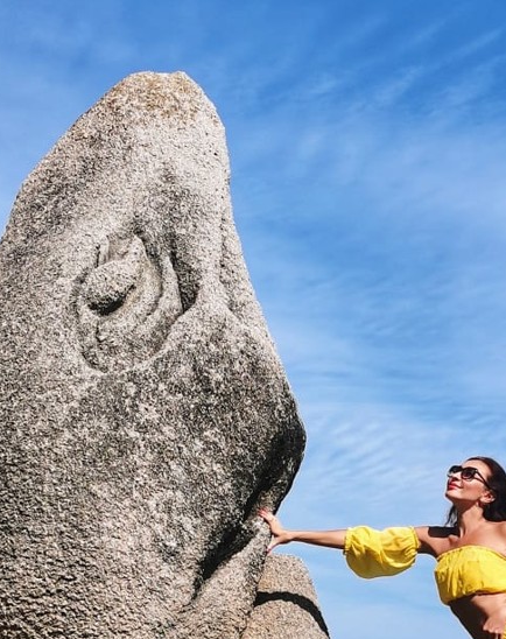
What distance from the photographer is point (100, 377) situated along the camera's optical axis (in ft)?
26.3

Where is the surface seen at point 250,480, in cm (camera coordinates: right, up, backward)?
(-2, -103, -821)

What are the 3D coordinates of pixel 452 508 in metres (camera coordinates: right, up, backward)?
(1.33, -1.26, -8.52)

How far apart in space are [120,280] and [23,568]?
6.51ft

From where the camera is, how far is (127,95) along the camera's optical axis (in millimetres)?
9375

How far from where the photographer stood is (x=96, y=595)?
25.1 ft

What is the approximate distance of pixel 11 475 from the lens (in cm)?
785

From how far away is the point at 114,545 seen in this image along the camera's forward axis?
7702 millimetres

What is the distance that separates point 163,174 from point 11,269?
48.7 inches

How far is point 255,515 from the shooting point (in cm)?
845

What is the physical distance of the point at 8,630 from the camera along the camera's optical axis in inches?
304

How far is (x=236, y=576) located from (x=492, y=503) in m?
1.75

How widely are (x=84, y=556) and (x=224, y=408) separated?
1271 millimetres

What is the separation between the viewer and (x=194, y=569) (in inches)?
312

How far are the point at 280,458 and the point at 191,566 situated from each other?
1022mm

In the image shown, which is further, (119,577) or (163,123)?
(163,123)

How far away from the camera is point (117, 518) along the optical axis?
7738 mm

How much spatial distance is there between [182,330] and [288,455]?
1.14 m

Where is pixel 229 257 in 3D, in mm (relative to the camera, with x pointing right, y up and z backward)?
(-163, 425, -8860)
